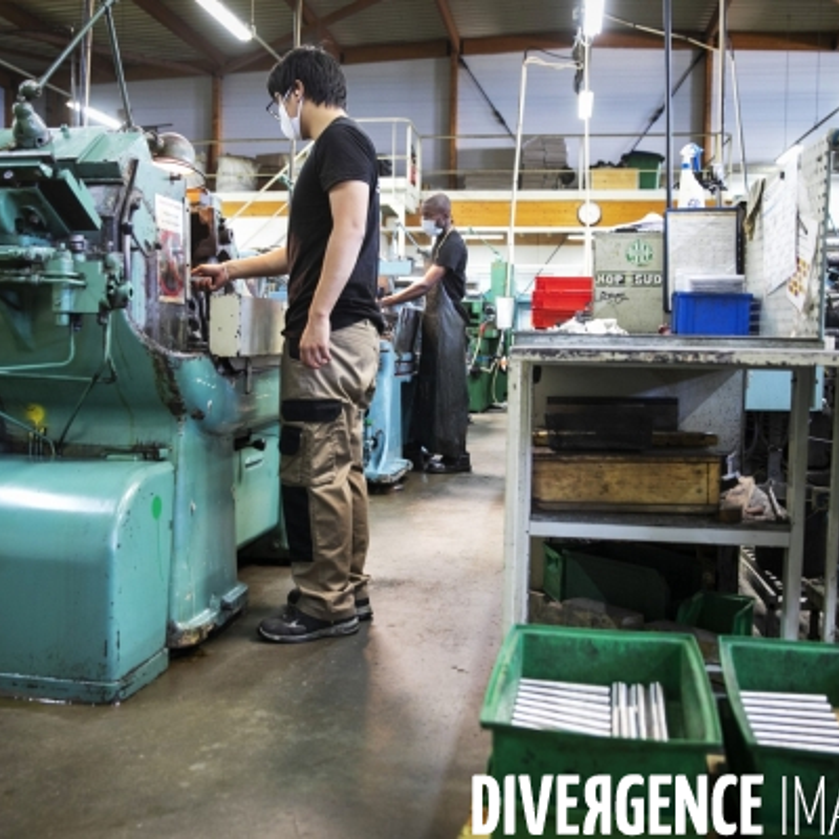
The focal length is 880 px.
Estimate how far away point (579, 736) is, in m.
1.152
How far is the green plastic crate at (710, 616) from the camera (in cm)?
214.6
